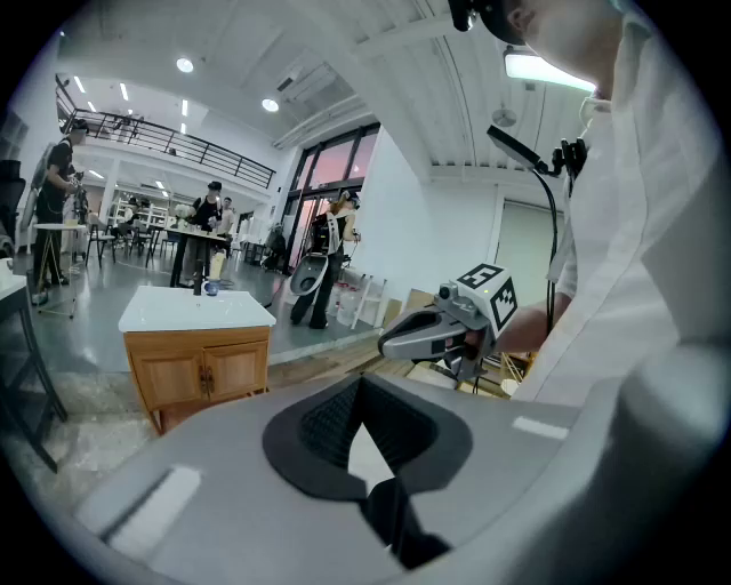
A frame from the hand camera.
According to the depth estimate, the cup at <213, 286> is seventy-two centimetres from the camera.
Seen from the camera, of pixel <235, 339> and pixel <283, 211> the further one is pixel <283, 211>.
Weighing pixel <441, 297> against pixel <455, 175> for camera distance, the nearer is pixel <441, 297>.
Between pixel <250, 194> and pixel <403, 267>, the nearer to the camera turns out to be pixel <403, 267>.
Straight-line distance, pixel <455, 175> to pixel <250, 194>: six hundred forty-nine centimetres.
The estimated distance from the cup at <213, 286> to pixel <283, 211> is five hundred eighty-five centimetres.
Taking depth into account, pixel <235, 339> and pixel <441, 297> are seventy-seven centimetres apart.
